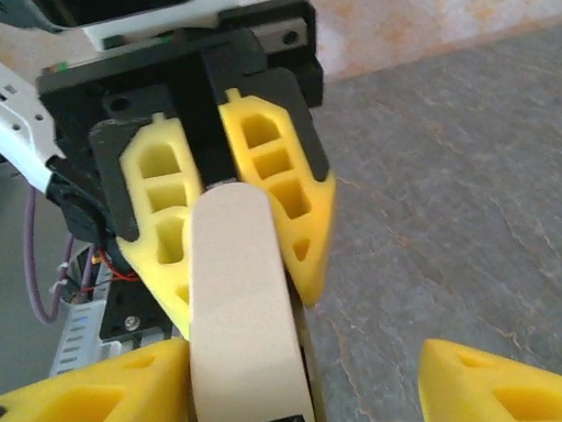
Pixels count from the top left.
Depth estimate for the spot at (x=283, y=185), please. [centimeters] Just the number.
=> 12.8
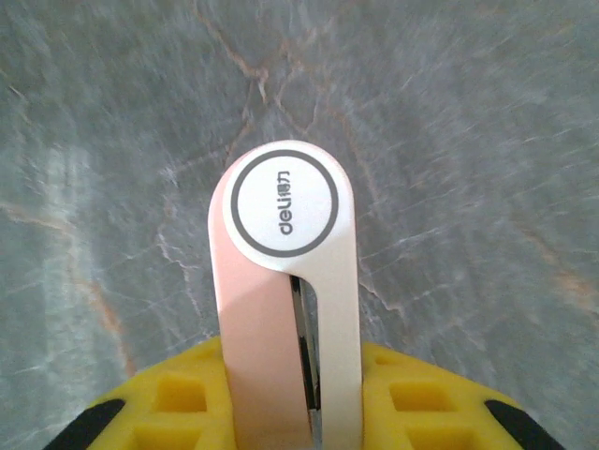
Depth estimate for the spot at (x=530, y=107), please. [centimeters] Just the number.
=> 15.6
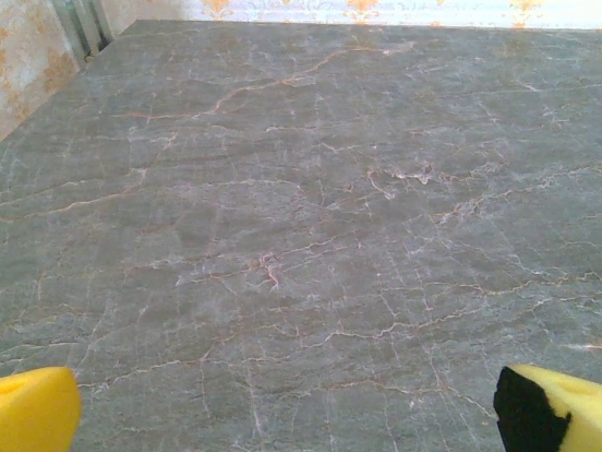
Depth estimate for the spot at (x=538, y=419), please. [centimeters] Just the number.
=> 8.0
